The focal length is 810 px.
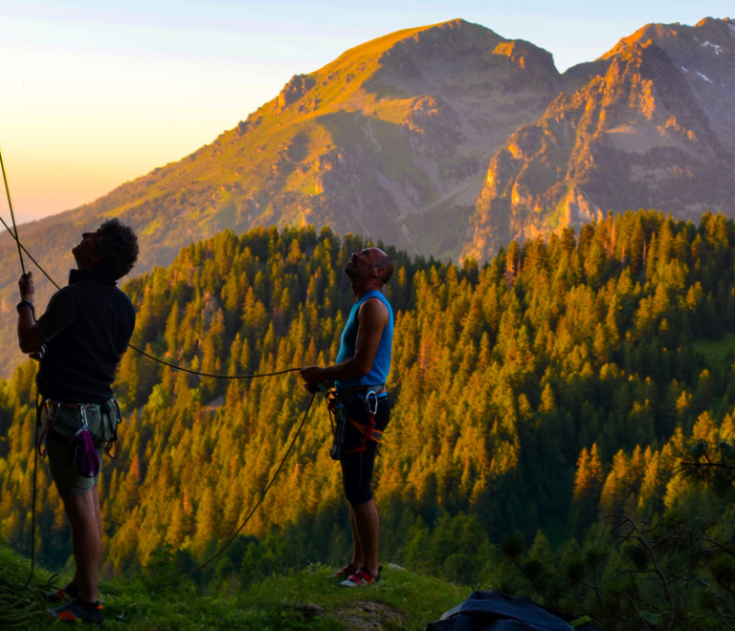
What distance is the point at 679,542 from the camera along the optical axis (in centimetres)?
679

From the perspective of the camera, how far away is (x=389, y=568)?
1014 centimetres

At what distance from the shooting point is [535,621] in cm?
571

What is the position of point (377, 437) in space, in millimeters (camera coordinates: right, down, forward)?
(97, 1182, 7895)

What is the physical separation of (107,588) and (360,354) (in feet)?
12.1

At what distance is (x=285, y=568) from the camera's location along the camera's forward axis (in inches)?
423

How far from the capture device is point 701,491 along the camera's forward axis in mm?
6723

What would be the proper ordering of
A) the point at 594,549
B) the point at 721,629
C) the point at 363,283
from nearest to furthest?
the point at 721,629 → the point at 594,549 → the point at 363,283

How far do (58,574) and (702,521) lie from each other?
626cm

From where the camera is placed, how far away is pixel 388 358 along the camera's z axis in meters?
8.18

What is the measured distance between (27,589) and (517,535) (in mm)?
4239

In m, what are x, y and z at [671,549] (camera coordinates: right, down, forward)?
(2.55, 1.96, 6.84)

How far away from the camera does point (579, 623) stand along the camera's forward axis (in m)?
6.15

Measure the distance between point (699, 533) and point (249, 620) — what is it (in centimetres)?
395

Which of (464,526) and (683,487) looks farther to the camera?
(464,526)

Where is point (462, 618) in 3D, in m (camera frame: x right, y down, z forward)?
(0.67, 2.13, 5.72)

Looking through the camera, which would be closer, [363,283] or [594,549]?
[594,549]

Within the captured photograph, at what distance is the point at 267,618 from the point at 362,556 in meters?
1.42

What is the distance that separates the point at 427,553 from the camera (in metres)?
70.6

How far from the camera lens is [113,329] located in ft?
22.4

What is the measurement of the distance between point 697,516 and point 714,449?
0.91 m

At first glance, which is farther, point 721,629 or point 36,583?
point 36,583

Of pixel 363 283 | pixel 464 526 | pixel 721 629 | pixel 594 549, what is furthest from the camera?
pixel 464 526
